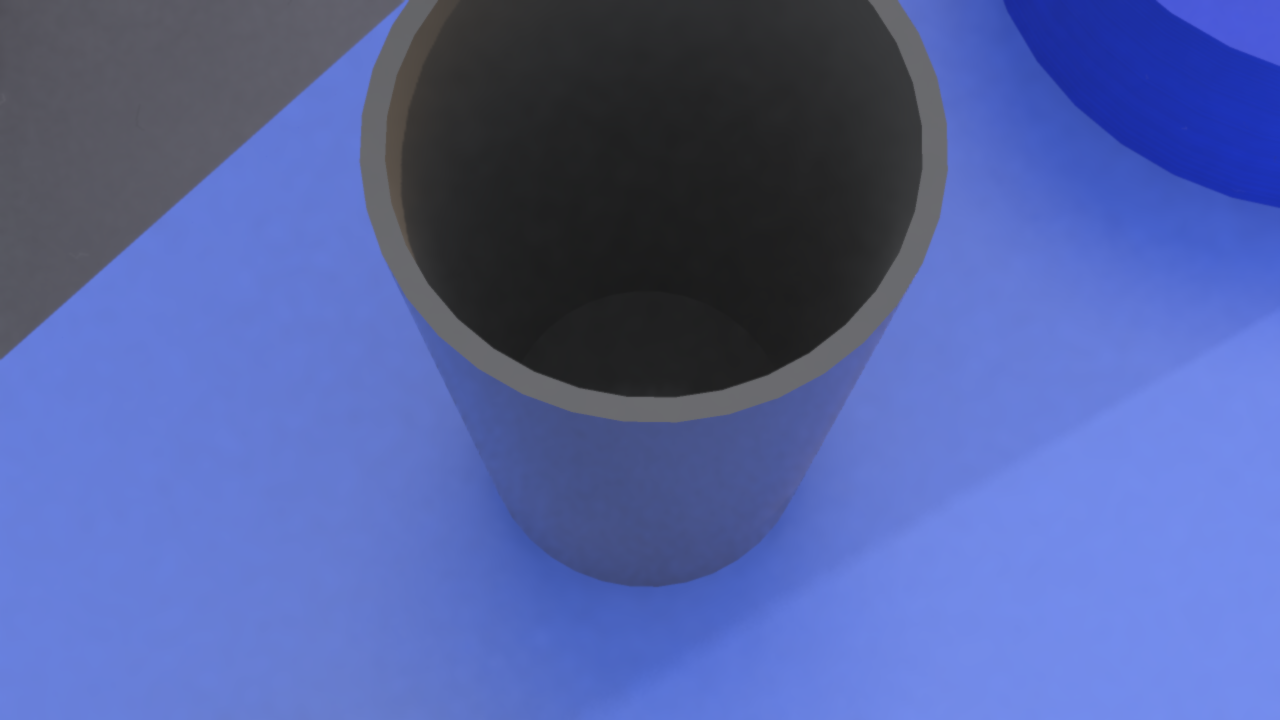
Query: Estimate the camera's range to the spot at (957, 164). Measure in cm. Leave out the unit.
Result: 49.4
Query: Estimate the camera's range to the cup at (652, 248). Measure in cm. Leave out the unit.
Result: 46.9
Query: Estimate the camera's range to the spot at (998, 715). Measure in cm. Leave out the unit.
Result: 46.5
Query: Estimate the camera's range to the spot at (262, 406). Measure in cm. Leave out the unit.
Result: 48.0
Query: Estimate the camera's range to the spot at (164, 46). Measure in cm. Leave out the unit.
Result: 82.0
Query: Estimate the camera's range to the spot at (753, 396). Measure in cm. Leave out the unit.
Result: 36.2
